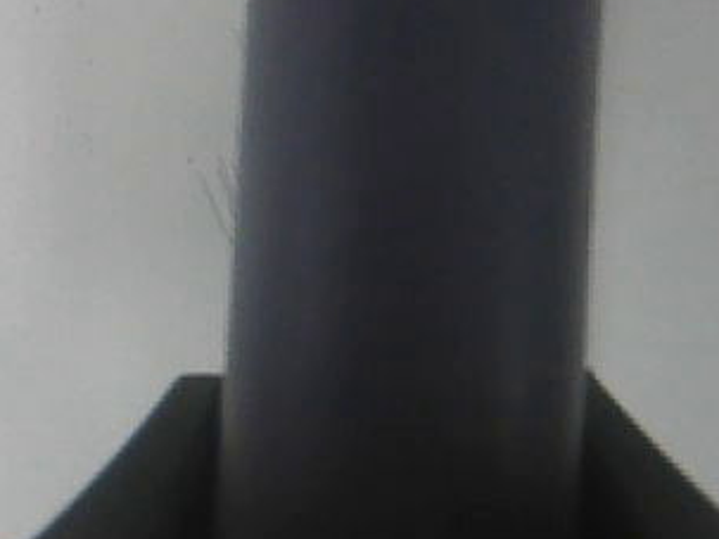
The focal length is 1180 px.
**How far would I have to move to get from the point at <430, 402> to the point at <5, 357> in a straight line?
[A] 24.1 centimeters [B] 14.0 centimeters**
B

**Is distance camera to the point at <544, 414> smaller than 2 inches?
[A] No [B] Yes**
A

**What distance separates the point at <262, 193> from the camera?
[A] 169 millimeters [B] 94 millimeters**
B

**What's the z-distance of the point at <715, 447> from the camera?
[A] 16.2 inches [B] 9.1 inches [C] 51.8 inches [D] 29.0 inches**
B

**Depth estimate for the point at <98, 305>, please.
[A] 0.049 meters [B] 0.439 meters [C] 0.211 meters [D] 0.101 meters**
C

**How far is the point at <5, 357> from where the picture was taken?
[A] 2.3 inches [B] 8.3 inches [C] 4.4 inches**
B

